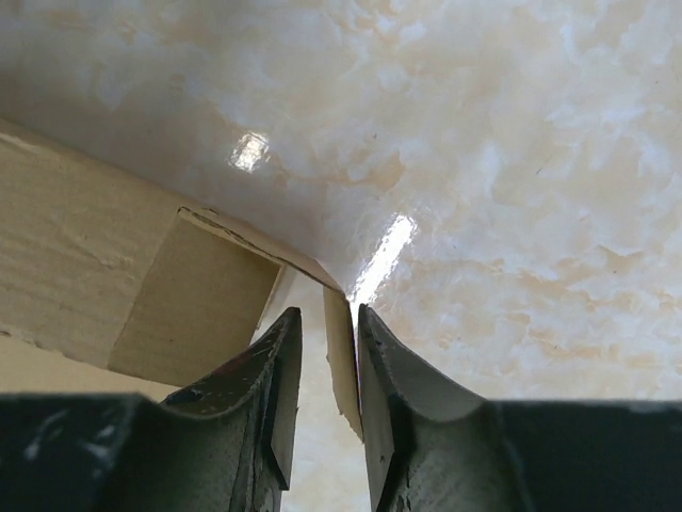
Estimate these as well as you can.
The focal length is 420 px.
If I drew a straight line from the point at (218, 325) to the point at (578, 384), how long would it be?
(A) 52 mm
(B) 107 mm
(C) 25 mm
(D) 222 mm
(D) 222 mm
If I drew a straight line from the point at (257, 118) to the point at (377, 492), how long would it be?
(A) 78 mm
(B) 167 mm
(B) 167 mm
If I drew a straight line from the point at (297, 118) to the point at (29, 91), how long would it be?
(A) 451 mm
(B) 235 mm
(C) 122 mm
(C) 122 mm
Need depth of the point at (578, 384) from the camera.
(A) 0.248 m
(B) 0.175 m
(A) 0.248 m
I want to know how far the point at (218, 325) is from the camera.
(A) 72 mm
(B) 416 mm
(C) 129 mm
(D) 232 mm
(C) 129 mm
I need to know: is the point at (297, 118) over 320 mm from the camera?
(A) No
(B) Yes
(A) No
